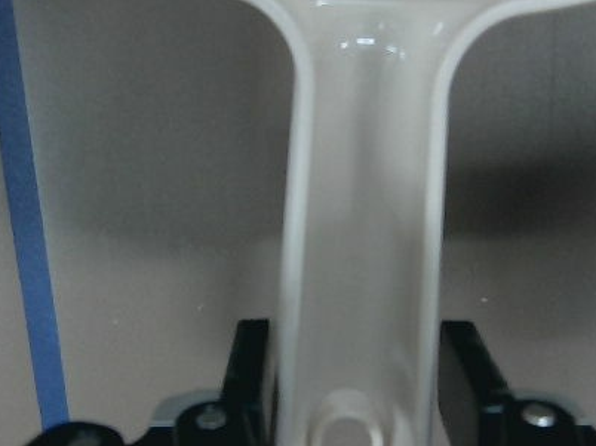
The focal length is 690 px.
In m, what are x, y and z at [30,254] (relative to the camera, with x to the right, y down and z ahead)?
(-0.083, 0.010, 0.217)

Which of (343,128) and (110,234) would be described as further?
(110,234)

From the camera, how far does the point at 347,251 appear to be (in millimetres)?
164

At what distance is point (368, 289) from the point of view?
0.165 metres

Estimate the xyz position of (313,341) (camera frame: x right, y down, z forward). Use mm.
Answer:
(4, 28, 165)

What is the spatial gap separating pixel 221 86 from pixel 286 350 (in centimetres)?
8.4

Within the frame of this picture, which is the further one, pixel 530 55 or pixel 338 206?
pixel 530 55

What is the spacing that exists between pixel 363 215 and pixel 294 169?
20mm

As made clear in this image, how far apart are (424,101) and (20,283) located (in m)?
0.140

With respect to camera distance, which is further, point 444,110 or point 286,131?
point 286,131

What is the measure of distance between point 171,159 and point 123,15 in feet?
0.142

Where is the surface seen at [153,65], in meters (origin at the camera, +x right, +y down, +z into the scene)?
(-0.042, -0.046, 0.200)

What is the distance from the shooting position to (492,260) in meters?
0.213

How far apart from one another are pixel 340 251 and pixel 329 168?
20mm

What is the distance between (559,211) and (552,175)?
11 mm

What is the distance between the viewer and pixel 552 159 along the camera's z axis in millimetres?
204

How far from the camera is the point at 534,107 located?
200 mm

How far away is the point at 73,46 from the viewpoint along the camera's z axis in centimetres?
19.9

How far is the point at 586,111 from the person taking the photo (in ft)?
0.656

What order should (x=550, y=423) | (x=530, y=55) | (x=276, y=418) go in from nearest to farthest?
1. (x=550, y=423)
2. (x=276, y=418)
3. (x=530, y=55)

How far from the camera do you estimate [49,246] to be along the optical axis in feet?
0.710

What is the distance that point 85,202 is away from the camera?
212 mm

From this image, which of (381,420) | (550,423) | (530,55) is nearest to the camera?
(550,423)
